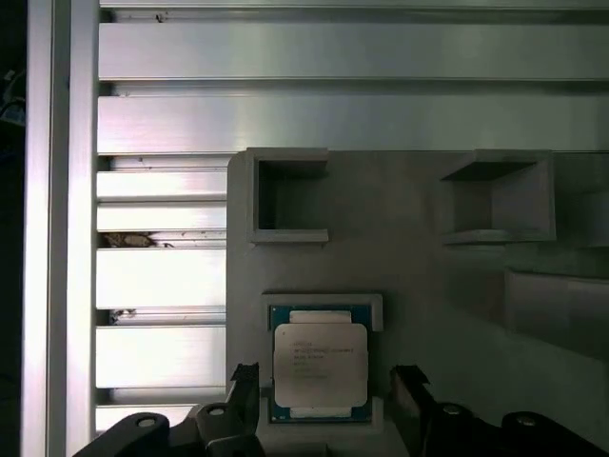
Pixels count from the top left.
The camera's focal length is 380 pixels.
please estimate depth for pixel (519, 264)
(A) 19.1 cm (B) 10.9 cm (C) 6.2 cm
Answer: (A)
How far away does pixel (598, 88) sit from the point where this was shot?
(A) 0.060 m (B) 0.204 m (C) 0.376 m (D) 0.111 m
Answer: (B)
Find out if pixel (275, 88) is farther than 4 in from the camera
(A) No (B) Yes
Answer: (B)
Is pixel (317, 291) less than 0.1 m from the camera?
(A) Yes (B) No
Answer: (B)
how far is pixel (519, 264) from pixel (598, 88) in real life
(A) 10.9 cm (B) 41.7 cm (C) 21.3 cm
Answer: (A)
